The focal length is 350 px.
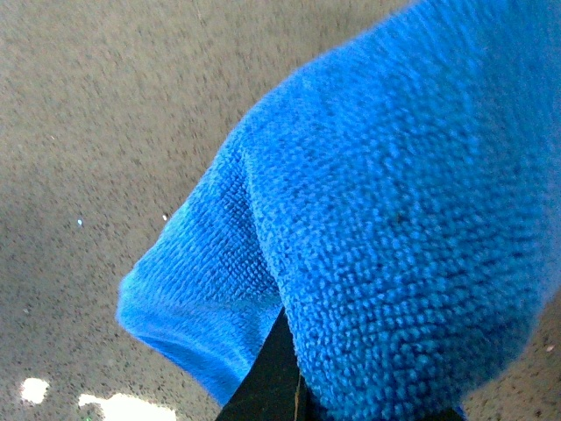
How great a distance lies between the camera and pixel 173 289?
10.6 centimetres

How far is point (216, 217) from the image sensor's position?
94mm

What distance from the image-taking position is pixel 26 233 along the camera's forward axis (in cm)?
28.7

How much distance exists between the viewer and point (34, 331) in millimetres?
272

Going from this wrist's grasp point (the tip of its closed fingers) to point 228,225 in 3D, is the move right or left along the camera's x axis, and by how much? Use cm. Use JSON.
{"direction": "left", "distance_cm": 2.2}

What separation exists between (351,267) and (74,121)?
1.017 feet

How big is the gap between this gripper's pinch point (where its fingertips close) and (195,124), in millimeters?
204

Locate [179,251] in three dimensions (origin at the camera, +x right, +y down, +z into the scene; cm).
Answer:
(-2.9, 1.1, 10.1)

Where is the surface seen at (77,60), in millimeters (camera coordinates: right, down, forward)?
(-177, -135, 302)

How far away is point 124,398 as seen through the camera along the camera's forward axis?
0.247 m

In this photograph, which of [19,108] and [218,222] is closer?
[218,222]

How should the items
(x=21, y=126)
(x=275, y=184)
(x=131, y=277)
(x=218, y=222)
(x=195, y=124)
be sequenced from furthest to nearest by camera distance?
1. (x=21, y=126)
2. (x=195, y=124)
3. (x=131, y=277)
4. (x=218, y=222)
5. (x=275, y=184)

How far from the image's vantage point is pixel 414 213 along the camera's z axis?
61 mm

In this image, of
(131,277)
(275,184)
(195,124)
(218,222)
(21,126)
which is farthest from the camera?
(21,126)

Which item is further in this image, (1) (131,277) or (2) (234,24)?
(2) (234,24)

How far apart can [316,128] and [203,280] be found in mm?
55

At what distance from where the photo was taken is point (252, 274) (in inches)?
3.84

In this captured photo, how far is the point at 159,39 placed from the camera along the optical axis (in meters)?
0.286

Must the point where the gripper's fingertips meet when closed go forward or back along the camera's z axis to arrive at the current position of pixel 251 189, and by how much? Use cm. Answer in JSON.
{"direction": "back", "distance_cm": 2.3}

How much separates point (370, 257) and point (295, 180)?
0.066 feet

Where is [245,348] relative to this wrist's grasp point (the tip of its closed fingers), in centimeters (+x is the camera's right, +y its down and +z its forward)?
(-2.0, 2.6, 2.6)

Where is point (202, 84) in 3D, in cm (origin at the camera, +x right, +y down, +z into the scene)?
(-6.1, -10.2, 27.1)

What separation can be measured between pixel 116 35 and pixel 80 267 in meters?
0.198

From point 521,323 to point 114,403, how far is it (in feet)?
0.894

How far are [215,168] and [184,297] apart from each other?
41 millimetres

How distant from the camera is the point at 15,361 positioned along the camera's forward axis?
0.892 feet

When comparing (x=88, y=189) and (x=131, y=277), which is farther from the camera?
(x=88, y=189)
